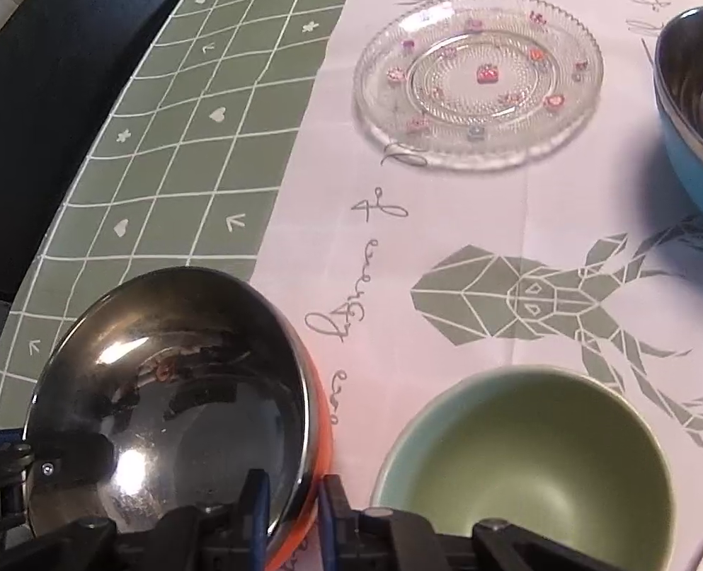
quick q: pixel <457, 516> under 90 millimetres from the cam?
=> no
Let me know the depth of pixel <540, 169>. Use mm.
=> approx. 258 millimetres
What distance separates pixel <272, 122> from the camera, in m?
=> approx. 0.345 metres
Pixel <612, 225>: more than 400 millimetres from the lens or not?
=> no
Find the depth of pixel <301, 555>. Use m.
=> approx. 0.211 metres
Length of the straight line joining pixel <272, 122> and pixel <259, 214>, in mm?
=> approx. 77 millimetres
